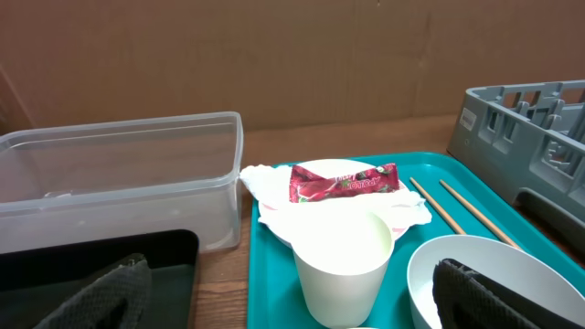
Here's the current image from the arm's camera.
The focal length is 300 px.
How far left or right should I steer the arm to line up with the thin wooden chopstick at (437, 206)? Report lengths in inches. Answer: Right: 7.0 inches.
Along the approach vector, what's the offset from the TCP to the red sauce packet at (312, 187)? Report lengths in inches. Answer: About 9.8 inches.
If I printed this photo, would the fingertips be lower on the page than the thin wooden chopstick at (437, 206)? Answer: Yes.
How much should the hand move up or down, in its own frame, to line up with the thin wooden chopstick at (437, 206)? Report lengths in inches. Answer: Down: 5.2 inches.
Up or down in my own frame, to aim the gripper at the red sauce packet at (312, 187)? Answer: Down.
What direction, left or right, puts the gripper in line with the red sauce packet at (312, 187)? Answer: Right.
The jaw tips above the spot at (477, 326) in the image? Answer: Yes.
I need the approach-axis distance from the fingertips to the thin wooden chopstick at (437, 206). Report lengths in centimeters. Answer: About 23.3 centimeters.
